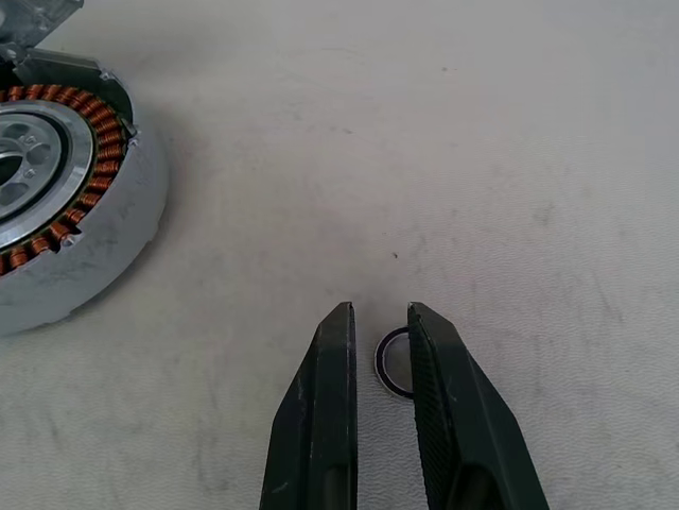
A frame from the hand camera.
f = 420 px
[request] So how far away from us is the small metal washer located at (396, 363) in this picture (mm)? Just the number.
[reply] 109
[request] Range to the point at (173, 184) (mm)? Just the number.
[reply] 143
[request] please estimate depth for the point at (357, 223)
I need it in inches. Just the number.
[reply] 5.2
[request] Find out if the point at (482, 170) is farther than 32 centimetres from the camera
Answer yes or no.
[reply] No
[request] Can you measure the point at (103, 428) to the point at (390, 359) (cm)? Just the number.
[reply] 7.4
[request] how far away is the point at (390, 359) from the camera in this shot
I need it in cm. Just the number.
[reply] 10.9
